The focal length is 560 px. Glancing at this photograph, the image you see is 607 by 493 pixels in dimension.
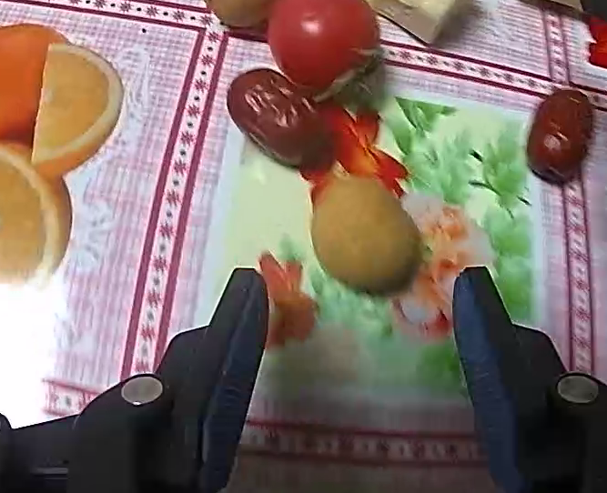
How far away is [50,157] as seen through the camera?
14.8cm

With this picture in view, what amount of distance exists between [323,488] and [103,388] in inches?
2.35

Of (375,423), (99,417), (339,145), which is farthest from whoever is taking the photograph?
(339,145)

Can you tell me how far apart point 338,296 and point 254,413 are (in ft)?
0.126

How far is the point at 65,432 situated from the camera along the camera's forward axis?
83mm

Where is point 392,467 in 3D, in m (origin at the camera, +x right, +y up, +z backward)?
(0.022, -0.058, -0.137)

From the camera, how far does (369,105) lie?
16.6cm

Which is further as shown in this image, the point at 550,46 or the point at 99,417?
the point at 550,46

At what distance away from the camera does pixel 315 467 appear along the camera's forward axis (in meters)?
0.136

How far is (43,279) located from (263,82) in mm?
80

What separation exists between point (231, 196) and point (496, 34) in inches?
4.37

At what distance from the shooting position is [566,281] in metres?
0.158

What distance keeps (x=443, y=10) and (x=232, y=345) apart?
11.9cm

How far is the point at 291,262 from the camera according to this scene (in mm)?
150

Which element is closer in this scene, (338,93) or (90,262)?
(90,262)

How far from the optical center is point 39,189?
145 millimetres

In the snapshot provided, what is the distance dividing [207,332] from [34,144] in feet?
0.287

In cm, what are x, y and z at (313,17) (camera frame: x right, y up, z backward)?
(0.2, 6.1, -14.2)

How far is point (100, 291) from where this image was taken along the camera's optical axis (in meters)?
0.140

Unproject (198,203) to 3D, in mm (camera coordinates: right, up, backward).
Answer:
(-28, 11, -151)

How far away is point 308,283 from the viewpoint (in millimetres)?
149

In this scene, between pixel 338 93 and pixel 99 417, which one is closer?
pixel 99 417

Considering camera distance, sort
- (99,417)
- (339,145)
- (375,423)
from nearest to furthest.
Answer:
(99,417), (375,423), (339,145)
